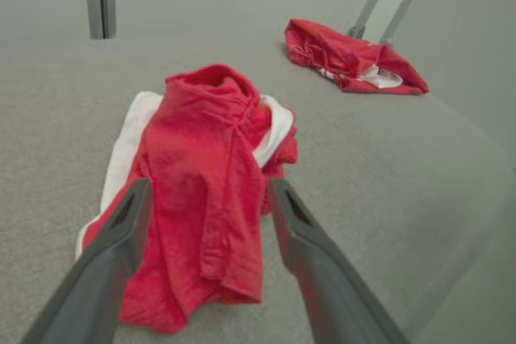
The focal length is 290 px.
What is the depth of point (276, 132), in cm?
18.2
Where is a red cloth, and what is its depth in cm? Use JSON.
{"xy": [340, 53], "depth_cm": 41.9}
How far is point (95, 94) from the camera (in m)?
0.305
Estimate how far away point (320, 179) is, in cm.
28.5
